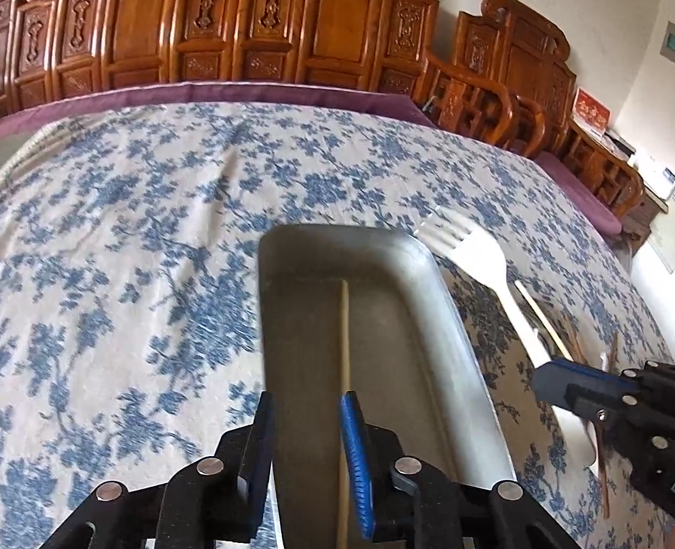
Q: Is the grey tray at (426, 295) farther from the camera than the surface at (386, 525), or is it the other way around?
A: the grey tray at (426, 295)
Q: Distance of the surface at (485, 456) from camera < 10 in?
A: yes
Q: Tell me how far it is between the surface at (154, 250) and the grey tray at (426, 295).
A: 8.6 in
